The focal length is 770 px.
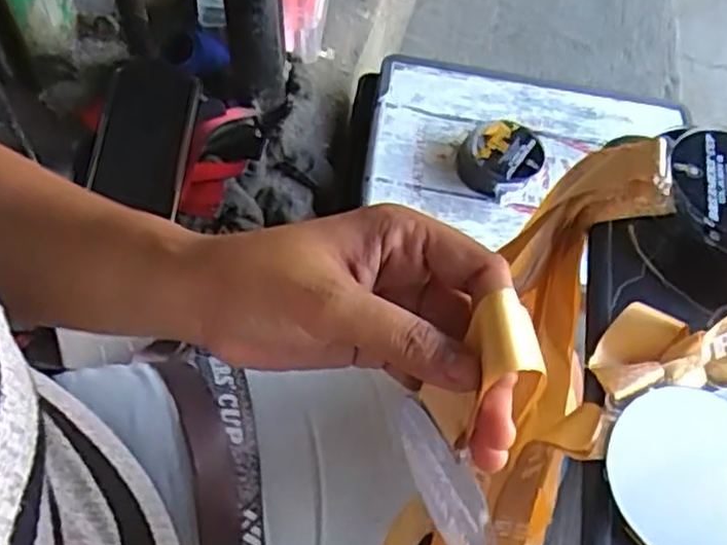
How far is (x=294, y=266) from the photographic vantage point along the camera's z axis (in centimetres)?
27.4

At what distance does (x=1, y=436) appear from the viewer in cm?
24.0

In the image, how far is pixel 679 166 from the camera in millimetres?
385

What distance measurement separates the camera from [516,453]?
379mm

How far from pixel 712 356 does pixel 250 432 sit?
30.2 cm

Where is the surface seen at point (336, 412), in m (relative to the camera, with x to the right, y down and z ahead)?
(-0.018, 0.096, 0.543)

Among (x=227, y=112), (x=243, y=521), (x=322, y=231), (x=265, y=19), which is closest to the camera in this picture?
(x=322, y=231)

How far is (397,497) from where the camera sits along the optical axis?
549mm

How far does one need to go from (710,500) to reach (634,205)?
0.147 metres

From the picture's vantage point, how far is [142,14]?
2.588 feet

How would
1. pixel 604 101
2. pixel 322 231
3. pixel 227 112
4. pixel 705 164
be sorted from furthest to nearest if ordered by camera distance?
pixel 604 101 → pixel 227 112 → pixel 705 164 → pixel 322 231

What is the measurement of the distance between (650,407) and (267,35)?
1.734 ft

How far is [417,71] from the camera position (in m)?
0.861

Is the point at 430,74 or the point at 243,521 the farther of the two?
the point at 430,74

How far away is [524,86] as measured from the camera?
0.851m

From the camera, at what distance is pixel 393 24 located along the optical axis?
1154 mm

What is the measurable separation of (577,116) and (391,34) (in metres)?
0.415

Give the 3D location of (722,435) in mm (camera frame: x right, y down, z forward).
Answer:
(154, 70, 327)

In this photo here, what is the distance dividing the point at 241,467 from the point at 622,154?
12.08 inches

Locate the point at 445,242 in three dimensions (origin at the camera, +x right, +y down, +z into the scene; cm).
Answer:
(3.0, -1.1, 28.0)

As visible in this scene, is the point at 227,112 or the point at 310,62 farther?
the point at 310,62

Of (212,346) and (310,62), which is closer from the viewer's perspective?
(212,346)

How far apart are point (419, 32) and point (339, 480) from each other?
899mm
